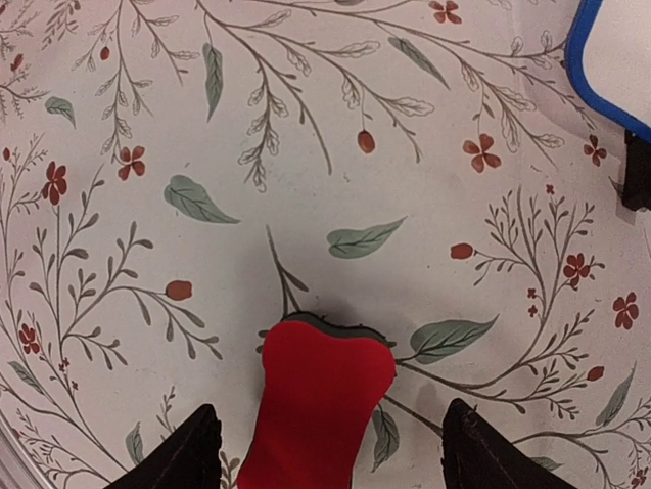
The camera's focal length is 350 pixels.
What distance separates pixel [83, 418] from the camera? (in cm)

12.0

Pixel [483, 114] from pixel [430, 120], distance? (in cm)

2.1

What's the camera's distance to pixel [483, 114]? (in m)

0.113

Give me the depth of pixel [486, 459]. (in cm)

6.1

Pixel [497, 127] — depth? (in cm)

11.2

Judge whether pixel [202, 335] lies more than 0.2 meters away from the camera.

No

